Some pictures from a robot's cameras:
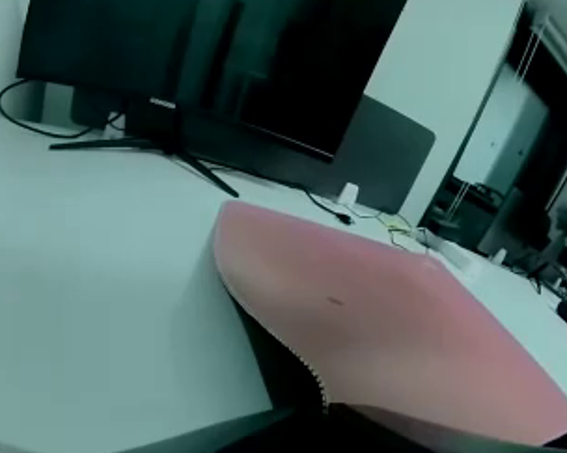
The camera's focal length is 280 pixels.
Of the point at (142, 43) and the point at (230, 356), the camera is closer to the point at (230, 356).
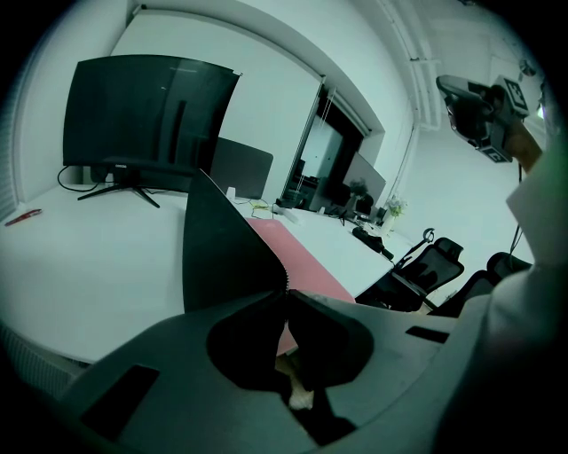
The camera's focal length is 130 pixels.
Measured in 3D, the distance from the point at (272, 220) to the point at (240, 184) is 24.5 centimeters.
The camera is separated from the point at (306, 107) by 75.4 centimeters.
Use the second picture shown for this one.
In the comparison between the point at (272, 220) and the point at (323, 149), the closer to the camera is the point at (272, 220).
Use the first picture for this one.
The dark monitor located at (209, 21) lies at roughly 40.8 centimeters from the camera.
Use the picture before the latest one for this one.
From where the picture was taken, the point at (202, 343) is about 18.6 centimeters away.
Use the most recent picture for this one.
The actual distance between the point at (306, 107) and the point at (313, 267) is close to 102.8 centimeters.
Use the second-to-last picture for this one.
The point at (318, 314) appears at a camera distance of 24.5 centimeters.
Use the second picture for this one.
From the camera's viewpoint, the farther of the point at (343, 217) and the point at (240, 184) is the point at (343, 217).
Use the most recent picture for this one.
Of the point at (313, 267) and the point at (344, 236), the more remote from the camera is the point at (344, 236).
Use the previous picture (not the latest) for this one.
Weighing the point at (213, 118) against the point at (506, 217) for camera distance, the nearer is the point at (213, 118).
